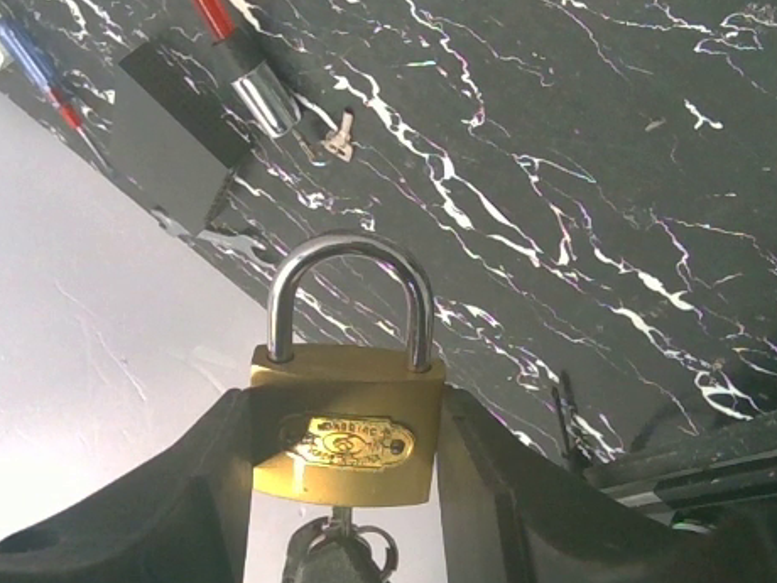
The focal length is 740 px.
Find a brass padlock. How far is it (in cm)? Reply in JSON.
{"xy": [352, 397], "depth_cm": 13.7}
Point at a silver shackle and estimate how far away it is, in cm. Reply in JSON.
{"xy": [342, 244], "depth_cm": 12.7}
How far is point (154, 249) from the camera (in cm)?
79.0
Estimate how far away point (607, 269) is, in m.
0.360
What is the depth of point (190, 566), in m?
0.080
